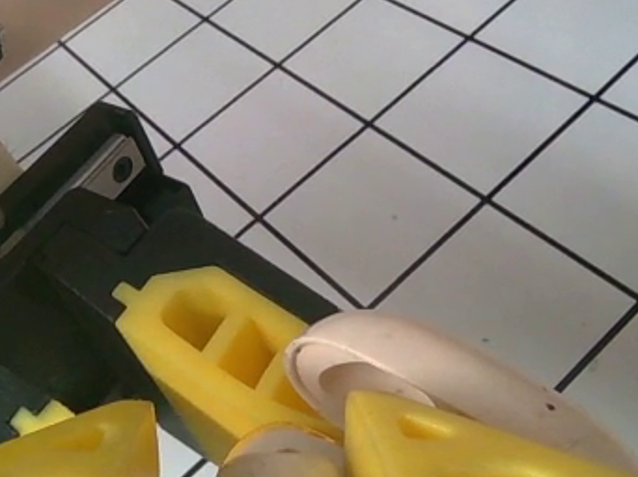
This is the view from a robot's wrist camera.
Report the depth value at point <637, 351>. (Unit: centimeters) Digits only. 38.5
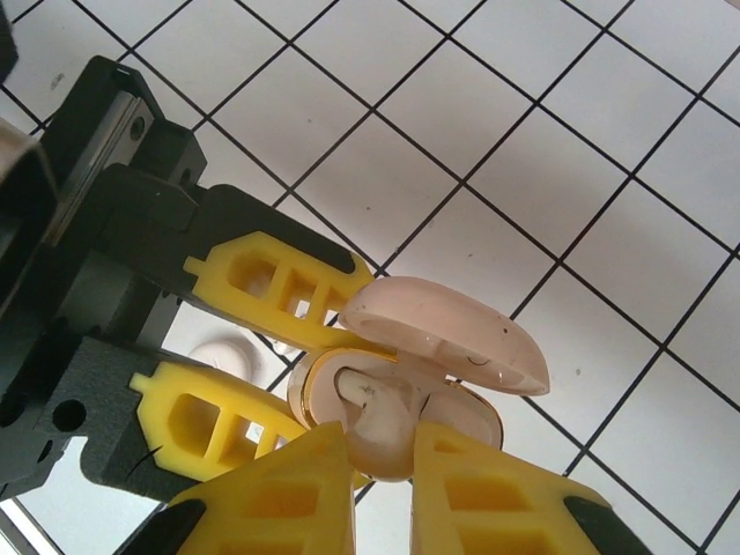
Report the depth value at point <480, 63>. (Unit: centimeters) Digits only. 39.9
